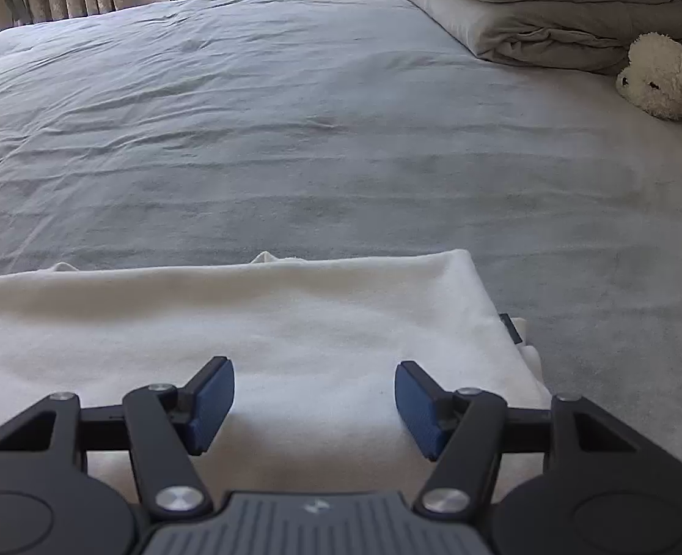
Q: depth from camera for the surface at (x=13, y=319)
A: 19.4 cm
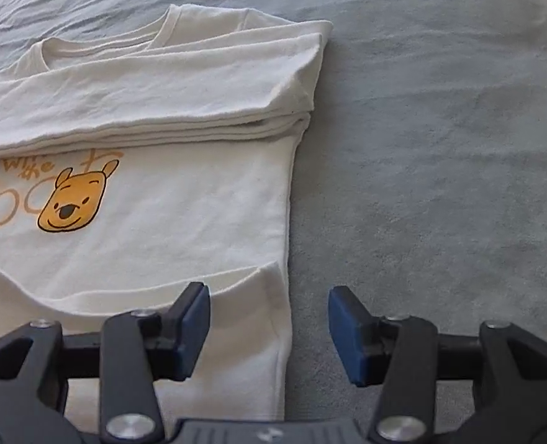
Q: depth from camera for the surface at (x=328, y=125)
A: 27.2 cm
